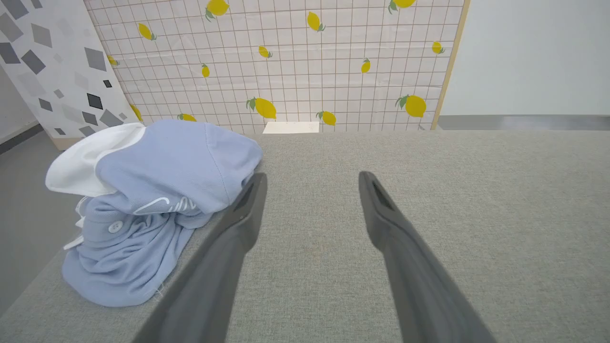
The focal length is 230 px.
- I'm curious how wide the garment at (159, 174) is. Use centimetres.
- 19.3 cm
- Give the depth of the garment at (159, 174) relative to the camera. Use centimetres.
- 21.3 cm
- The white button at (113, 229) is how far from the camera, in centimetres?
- 20.1 cm
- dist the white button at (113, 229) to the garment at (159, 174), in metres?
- 0.062 m
